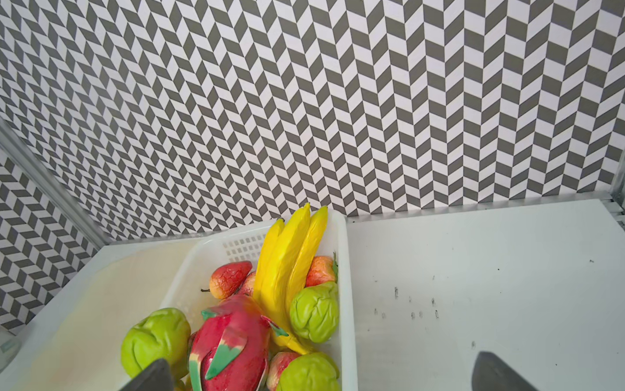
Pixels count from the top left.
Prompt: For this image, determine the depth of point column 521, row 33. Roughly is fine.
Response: 15 in

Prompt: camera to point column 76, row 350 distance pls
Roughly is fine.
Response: 21 in

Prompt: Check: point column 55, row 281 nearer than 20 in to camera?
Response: no

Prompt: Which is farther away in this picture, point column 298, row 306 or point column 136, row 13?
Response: point column 136, row 13

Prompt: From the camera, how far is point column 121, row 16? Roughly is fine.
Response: 19 in

